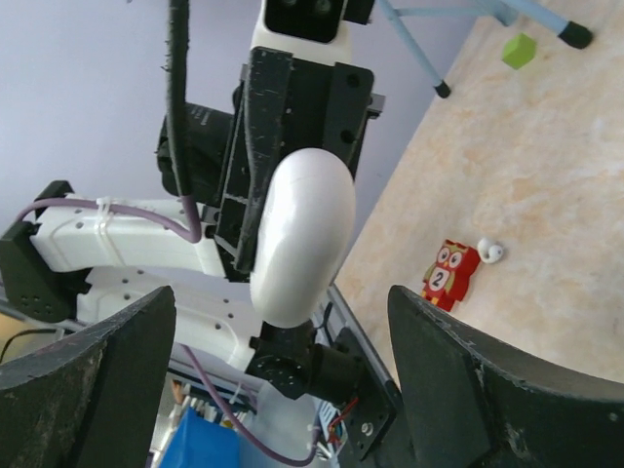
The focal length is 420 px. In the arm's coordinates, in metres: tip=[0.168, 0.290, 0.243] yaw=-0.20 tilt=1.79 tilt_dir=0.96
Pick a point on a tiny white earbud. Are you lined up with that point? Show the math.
Tiny white earbud: pixel (489, 249)
Spot straight below the gripper: right of the picture
Gap right in the picture ≈ 0.016 m (as if seen from straight overhead; perspective puts the point's pixel left of the landing spot)
Gap up in the picture ≈ 0.232 m
Picture right, in the arm's axes = (cos(yaw), sin(yaw)) = (cos(-0.20), sin(-0.20)) = (0.980, -0.199)
Picture up, in the arm's axes = (-sin(yaw), cos(yaw)) = (0.199, 0.980)
Move = gap right × picture right + gap up × picture up = 0.016 × (0.980, -0.199) + 0.232 × (0.199, 0.980) = (0.062, 0.224) m
Goal = tip + move = (0.168, 0.290) + (0.062, 0.224) = (0.230, 0.514) m
Length of the move = √(0.062² + 0.224²) = 0.232 m
Lined up (within 0.02 m)? 0.232 ≥ 0.02, so no
